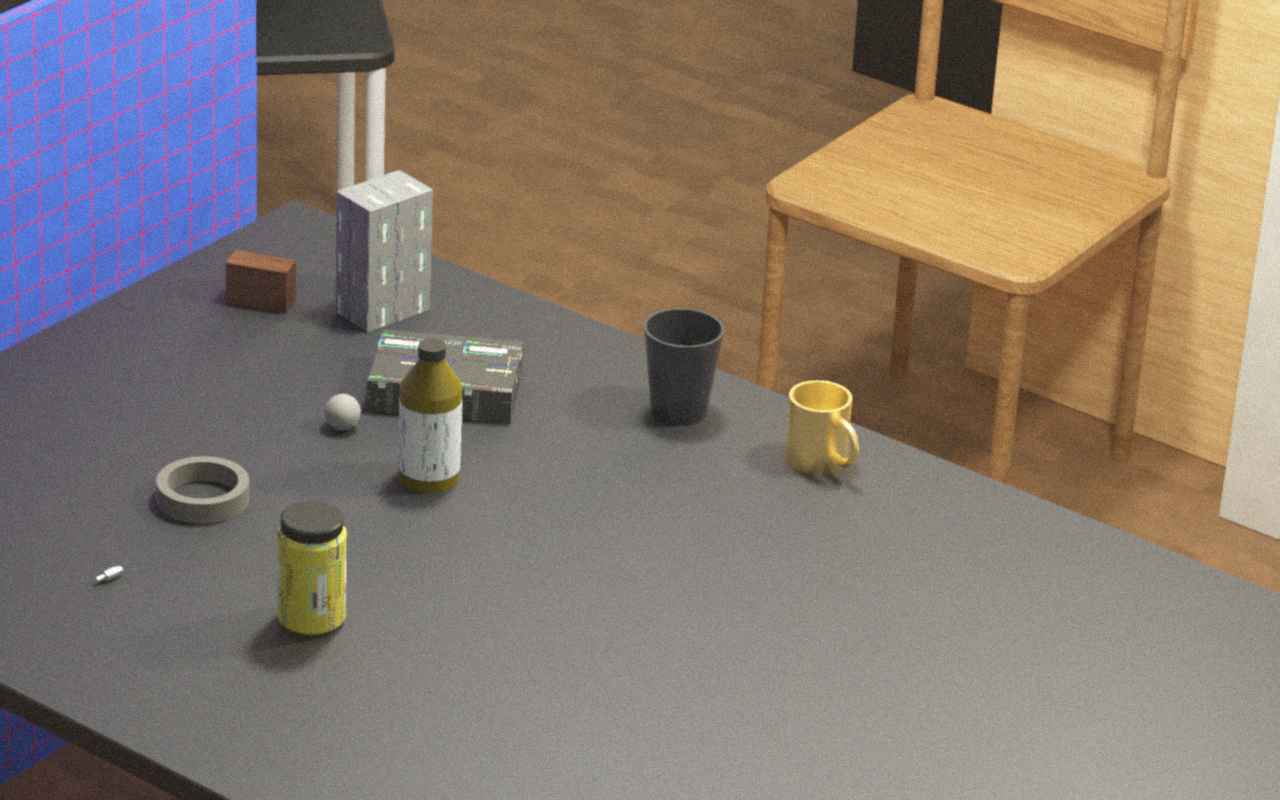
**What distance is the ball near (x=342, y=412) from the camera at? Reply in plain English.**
It's about 4.19 m away.

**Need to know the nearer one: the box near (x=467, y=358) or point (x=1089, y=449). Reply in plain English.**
Going with the box near (x=467, y=358).

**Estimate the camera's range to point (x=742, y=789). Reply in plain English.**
I'd estimate 3.67 m.

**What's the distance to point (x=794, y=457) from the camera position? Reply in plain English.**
4.18 m.

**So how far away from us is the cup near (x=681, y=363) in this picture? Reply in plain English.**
About 4.21 m.

